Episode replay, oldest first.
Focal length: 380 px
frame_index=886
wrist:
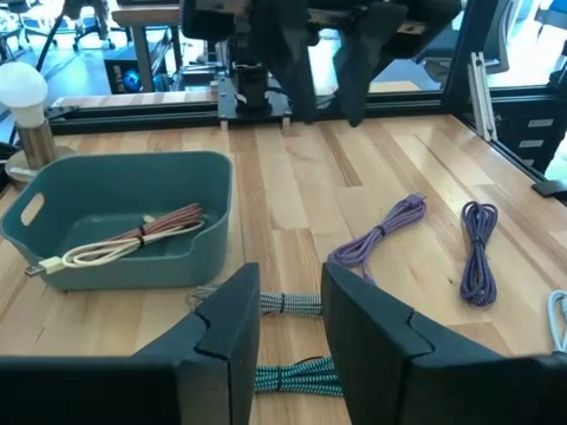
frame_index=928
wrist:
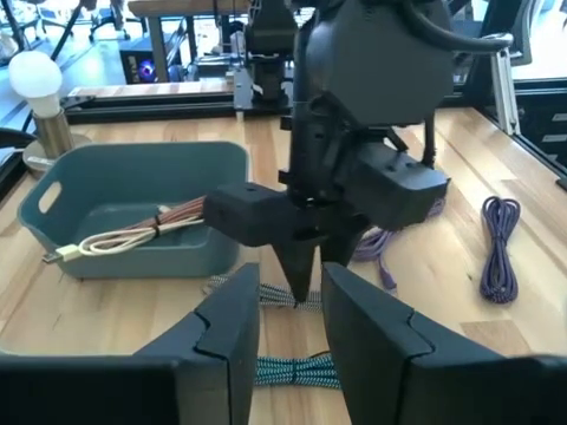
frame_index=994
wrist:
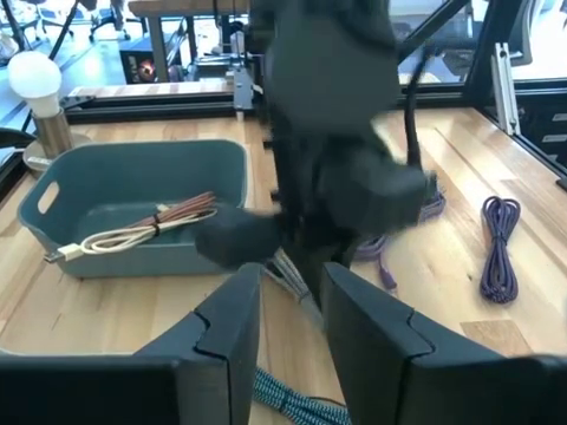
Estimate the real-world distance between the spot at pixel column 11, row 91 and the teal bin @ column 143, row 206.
~140.5 inches
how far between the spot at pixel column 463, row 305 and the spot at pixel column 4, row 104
~143.0 inches
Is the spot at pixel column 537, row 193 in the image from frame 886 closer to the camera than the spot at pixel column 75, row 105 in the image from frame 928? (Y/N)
Y
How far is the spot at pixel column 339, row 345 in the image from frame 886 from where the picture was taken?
~3.6 inches
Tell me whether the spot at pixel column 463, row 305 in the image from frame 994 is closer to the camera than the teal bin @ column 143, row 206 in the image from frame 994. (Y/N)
Y
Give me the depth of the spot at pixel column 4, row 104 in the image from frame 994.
~114.3 inches
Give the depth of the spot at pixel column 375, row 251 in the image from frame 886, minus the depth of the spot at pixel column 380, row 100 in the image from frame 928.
9.0 inches
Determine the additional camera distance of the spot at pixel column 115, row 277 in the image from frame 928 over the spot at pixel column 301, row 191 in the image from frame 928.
~4.0 inches
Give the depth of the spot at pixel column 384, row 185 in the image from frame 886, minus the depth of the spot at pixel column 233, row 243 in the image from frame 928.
6.7 inches
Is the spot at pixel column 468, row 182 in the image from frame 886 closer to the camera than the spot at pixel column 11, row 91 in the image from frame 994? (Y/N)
Y
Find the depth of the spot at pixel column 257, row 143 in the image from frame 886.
~24.6 inches
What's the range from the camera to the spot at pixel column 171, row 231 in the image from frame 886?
~15.7 inches
